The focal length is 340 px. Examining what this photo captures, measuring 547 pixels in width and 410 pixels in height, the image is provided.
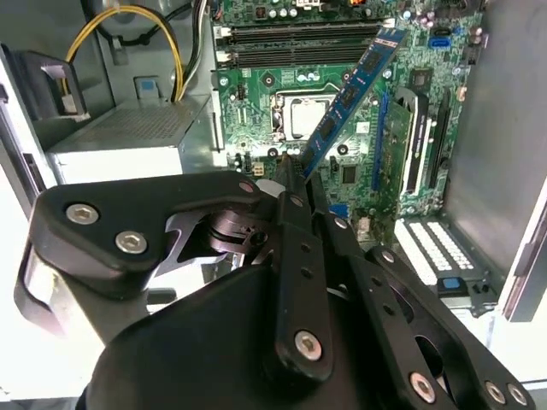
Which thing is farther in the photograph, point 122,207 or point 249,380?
point 122,207

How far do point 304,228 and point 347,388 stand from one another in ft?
0.176

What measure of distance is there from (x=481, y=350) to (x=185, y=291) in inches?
8.49

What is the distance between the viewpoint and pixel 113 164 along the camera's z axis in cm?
21.2

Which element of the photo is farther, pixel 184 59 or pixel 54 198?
pixel 184 59

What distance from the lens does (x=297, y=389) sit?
0.203 feet

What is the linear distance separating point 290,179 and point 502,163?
23.8 centimetres

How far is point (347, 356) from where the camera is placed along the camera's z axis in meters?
0.076

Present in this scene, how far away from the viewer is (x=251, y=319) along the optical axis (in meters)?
0.074

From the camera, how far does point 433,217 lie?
0.400 meters

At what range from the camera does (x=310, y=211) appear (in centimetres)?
12.9

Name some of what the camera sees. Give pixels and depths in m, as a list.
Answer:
- processor (303,115): 0.335 m
- motherboard (342,163): 0.368 m

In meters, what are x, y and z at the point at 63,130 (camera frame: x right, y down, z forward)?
(-0.145, -0.050, 0.233)

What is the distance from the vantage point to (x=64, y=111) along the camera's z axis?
200 millimetres

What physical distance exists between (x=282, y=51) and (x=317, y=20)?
0.040m

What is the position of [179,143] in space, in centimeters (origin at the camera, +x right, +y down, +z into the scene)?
(-5.9, -3.7, 21.3)

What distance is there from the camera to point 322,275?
89 mm

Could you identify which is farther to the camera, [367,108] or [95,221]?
[367,108]
